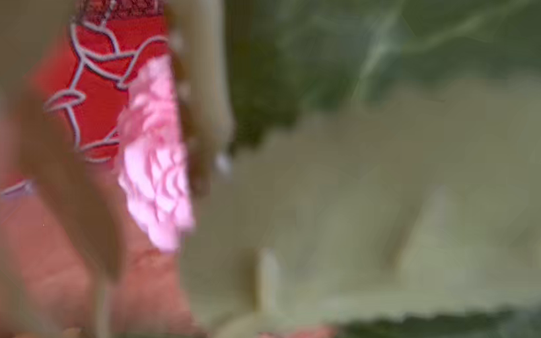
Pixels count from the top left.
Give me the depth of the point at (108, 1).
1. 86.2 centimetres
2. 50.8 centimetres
2
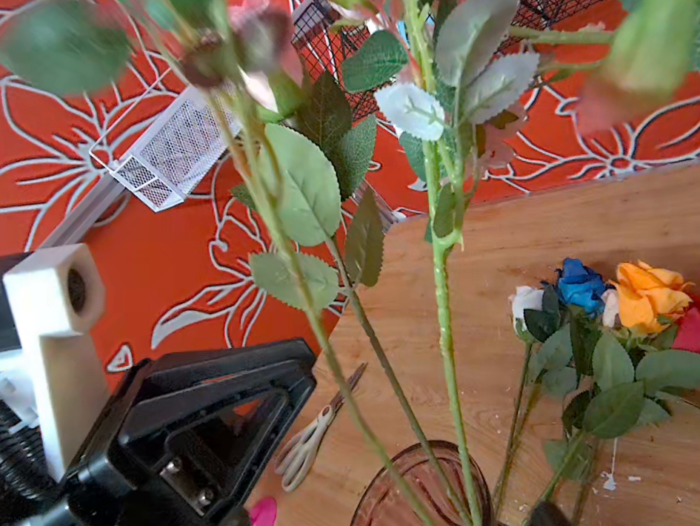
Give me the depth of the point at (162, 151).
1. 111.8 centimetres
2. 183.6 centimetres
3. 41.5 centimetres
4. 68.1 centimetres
4
